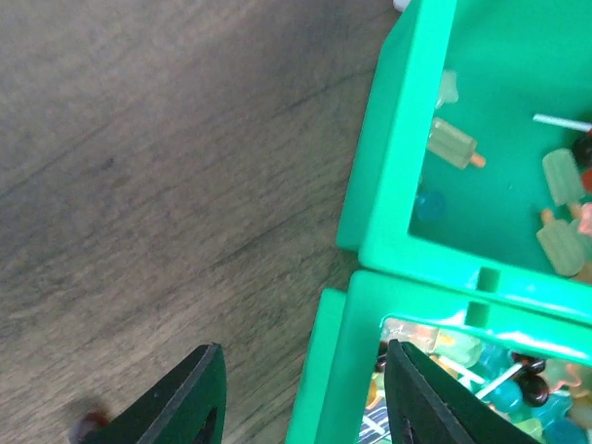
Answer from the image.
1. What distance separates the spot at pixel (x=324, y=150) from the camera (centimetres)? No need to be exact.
18 centimetres.
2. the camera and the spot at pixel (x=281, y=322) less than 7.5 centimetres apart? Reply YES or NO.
NO.
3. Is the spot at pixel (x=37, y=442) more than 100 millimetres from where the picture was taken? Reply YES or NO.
YES.
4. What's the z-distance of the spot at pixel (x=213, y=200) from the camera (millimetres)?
171 millimetres.
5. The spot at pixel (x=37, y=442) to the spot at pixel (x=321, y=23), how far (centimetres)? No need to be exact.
22 centimetres.
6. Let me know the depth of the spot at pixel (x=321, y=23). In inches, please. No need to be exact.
7 inches.
